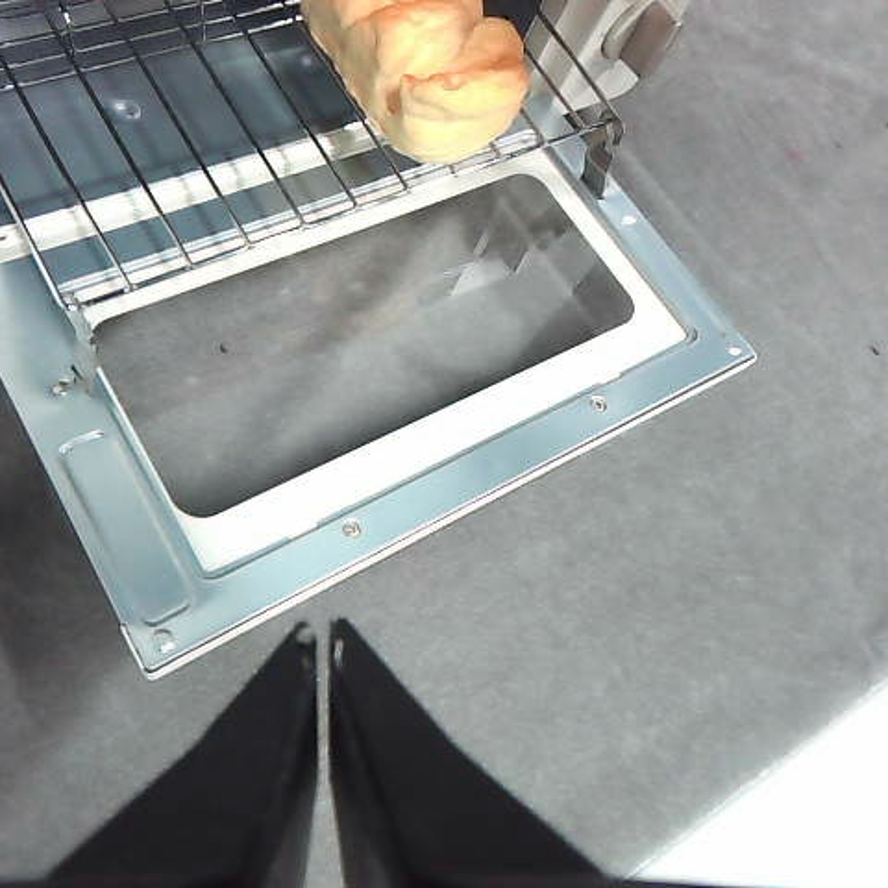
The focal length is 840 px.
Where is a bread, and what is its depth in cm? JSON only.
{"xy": [431, 69], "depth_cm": 30.0}
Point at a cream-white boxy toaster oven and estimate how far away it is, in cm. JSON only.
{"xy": [283, 343], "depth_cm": 37.4}
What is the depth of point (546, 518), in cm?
36.1
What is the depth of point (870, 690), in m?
0.356
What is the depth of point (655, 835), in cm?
31.4
